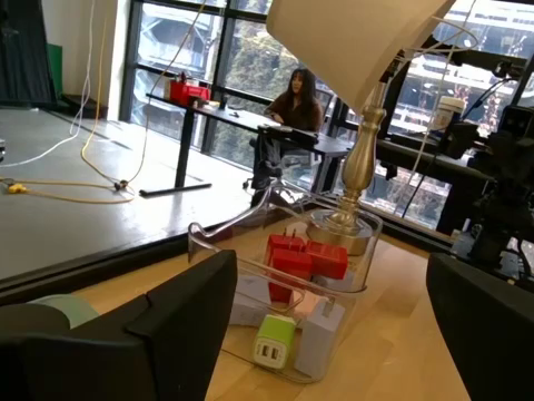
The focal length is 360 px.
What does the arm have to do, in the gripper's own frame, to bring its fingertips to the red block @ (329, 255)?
1.2 in to the right / 6.4 in down / 12.4 in forward
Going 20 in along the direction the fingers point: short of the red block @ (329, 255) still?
no
